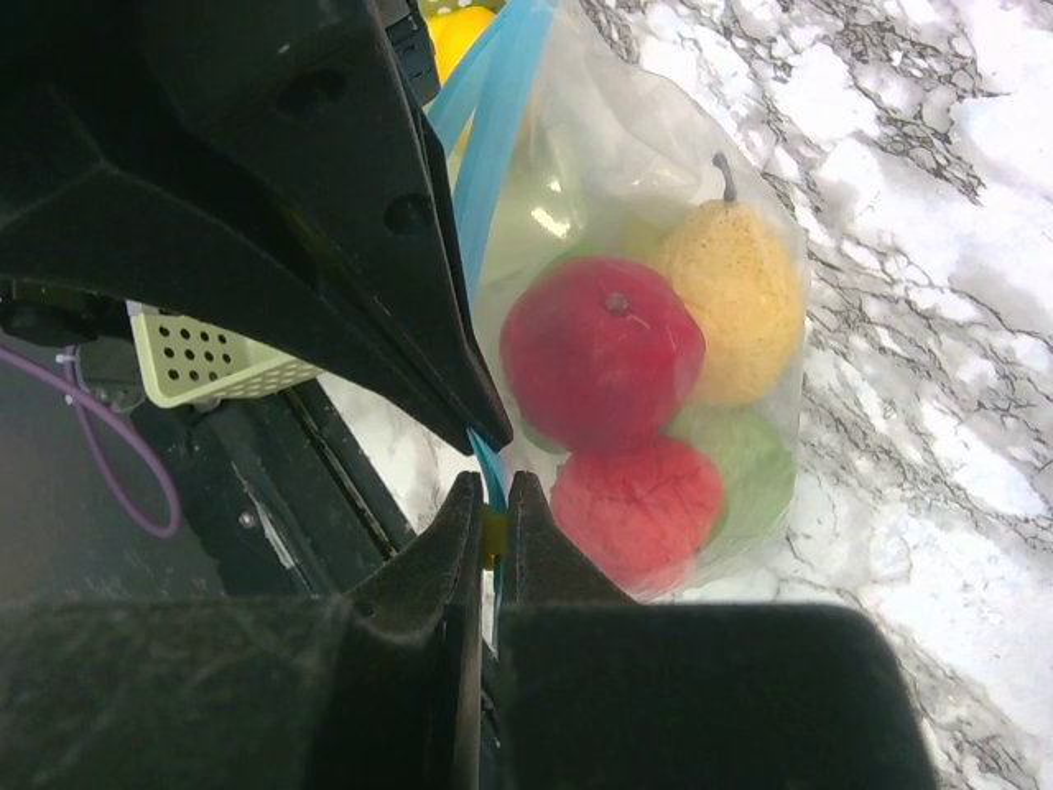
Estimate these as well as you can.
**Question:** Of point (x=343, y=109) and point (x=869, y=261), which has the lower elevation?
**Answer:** Point (x=869, y=261).

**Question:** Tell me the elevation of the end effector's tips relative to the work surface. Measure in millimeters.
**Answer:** About 247 mm.

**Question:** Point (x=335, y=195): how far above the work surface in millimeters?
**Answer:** About 314 mm.

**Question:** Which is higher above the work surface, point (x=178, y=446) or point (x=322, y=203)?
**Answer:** Point (x=322, y=203).

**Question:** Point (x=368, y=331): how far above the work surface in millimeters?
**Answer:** About 284 mm.

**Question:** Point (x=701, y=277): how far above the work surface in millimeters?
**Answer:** About 135 mm.

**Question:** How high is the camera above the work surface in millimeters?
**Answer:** About 388 mm.

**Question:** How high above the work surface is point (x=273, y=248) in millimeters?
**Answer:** About 311 mm.

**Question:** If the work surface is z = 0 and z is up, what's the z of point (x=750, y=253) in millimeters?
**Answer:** About 127 mm.

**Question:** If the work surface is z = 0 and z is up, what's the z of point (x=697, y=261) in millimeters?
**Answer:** About 133 mm.

